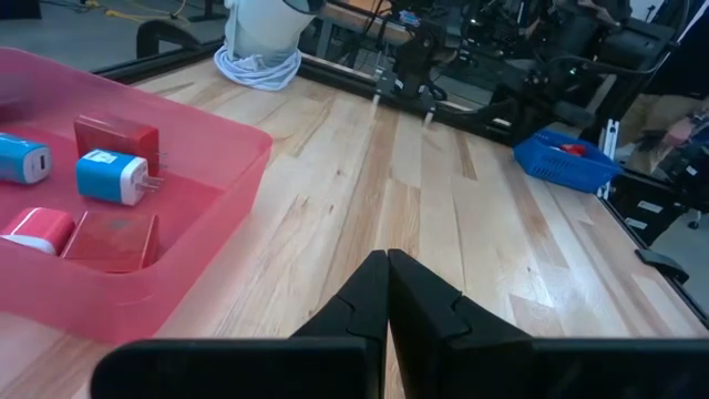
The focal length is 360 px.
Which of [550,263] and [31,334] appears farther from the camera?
[550,263]

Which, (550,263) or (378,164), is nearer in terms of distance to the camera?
(550,263)

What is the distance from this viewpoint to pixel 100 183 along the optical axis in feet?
0.88

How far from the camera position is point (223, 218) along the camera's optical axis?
0.26 m

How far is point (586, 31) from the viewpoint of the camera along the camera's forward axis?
0.50 m

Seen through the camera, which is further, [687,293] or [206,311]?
[687,293]

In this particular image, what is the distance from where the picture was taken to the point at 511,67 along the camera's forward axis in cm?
55.2

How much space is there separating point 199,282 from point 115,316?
0.231ft

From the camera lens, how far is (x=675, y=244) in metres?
2.72

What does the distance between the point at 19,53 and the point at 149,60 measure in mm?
236

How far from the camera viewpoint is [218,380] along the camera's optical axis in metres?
0.04

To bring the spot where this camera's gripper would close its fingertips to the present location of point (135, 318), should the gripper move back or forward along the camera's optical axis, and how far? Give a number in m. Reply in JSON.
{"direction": "forward", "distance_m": 0.078}

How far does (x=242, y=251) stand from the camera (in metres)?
0.28

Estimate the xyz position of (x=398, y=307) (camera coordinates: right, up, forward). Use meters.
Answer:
(0.010, -0.025, 0.085)

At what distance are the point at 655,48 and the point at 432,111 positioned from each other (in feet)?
1.09

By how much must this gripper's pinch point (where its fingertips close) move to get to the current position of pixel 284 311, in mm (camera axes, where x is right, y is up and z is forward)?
(-61, -57, 140)

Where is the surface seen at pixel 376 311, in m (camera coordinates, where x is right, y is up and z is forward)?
(0.004, -0.020, 0.067)

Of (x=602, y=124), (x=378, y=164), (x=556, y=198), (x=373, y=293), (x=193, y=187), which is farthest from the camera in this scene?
(x=602, y=124)

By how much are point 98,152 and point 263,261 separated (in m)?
0.15

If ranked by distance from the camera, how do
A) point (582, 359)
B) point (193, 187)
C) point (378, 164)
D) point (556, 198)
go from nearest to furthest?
point (582, 359)
point (193, 187)
point (378, 164)
point (556, 198)

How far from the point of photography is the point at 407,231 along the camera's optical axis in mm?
372

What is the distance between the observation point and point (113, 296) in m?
0.17

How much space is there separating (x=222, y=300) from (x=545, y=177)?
555 millimetres

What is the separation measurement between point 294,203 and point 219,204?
0.12 meters

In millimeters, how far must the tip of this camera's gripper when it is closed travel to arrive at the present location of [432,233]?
281

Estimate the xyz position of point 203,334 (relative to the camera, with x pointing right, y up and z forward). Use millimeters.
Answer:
(-95, -81, 220)

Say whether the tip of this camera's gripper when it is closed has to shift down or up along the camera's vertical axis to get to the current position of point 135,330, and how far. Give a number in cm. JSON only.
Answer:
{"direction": "down", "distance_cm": 5.1}
